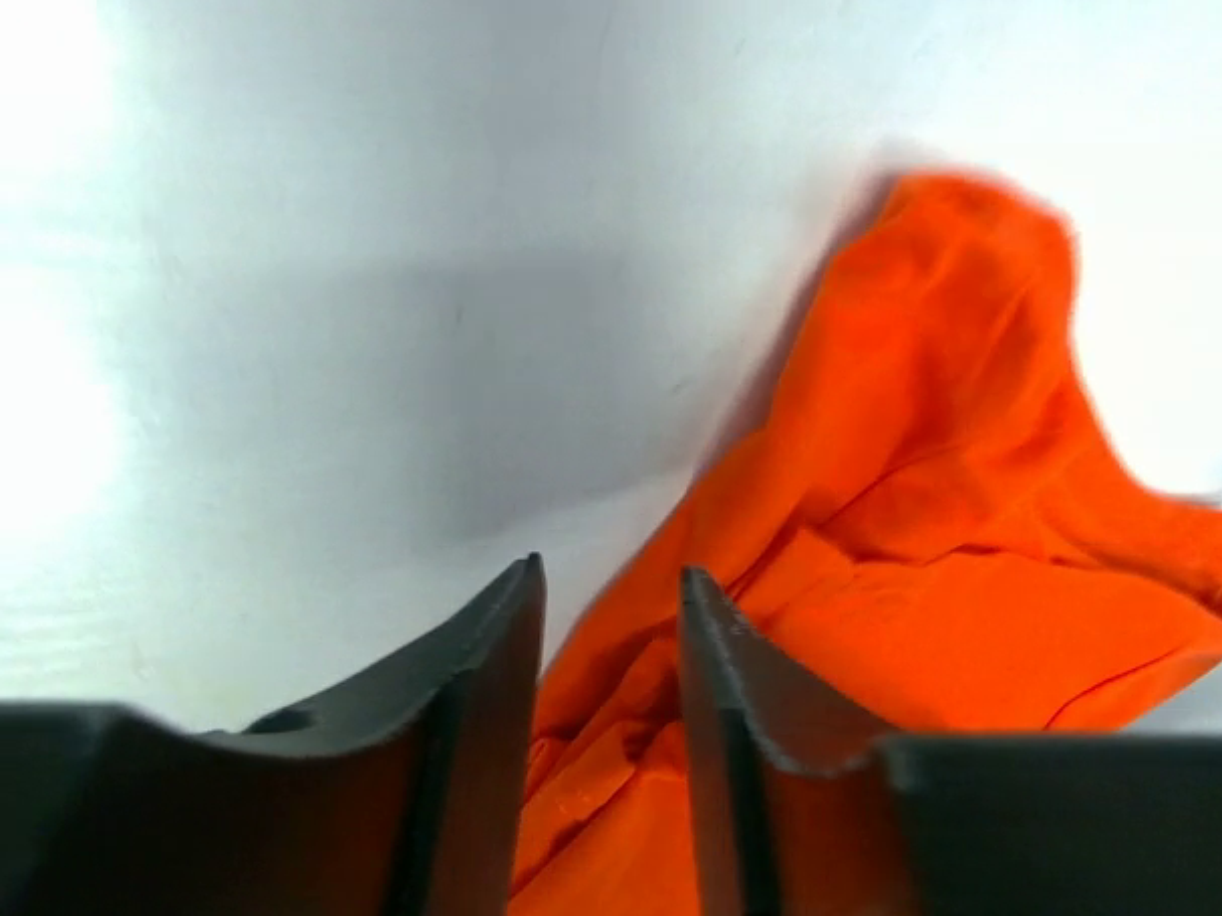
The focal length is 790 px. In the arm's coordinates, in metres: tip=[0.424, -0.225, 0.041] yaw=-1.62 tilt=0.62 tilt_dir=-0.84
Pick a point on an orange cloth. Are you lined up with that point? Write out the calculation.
Orange cloth: at (933, 530)
Spot straight below the gripper: (558, 517)
Offset right in the image ≈ 0.087 m
Offset up in the image ≈ -0.012 m
Image right, in the arm's axes = (cos(yaw), sin(yaw)) = (cos(-1.62), sin(-1.62)) = (-0.049, -0.999)
Image up, in the arm's axes = (-sin(yaw), cos(yaw)) = (0.999, -0.049)
Move = offset right × image right + offset up × image up = 0.087 × (-0.049, -0.999) + (-0.012) × (0.999, -0.049) = (-0.016, -0.086) m
Goal = tip + move = (0.424, -0.225) + (-0.016, -0.086) = (0.408, -0.311) m
Distance to move = √((-0.016)² + (-0.086)²) = 0.087 m
Lined up (within 0.02 m)? 0.087 ≥ 0.02, so no
